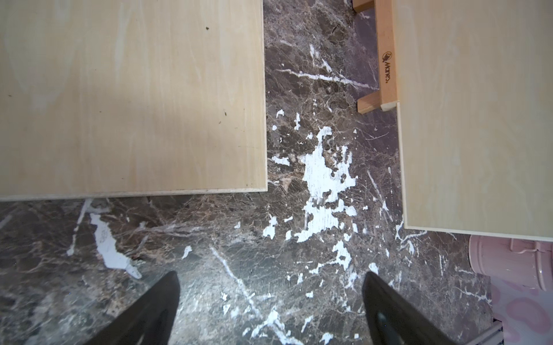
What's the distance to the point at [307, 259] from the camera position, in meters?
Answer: 0.221
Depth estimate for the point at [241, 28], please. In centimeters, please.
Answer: 19.5
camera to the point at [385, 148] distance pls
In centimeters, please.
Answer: 31.7
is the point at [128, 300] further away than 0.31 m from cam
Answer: no
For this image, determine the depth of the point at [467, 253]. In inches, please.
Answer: 17.8
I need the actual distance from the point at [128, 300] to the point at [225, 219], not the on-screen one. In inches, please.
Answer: 3.4
